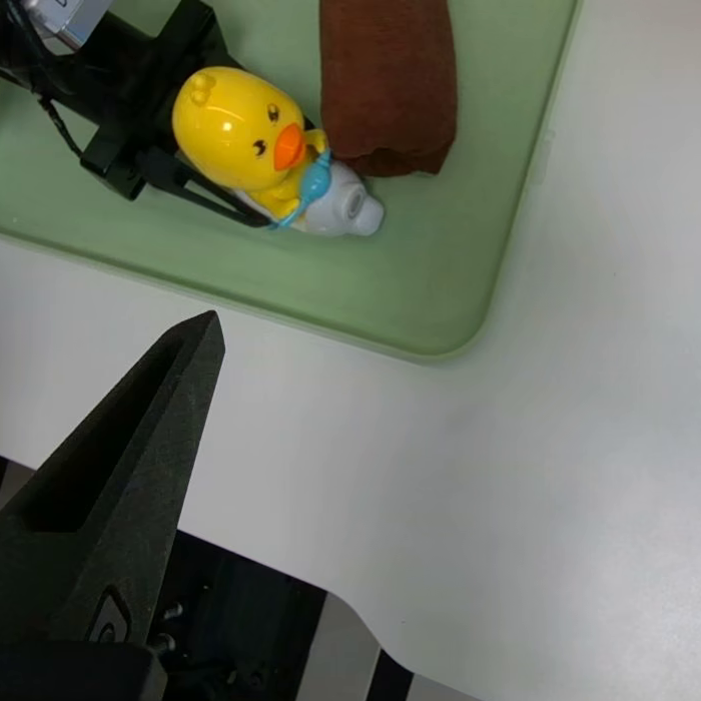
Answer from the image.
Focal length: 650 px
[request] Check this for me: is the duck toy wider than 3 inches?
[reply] no
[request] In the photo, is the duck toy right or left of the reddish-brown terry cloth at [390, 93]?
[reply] left
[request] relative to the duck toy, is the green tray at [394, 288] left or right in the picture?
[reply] right
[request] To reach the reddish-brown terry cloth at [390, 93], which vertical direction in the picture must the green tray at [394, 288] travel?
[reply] up
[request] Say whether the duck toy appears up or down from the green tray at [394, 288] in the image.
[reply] up
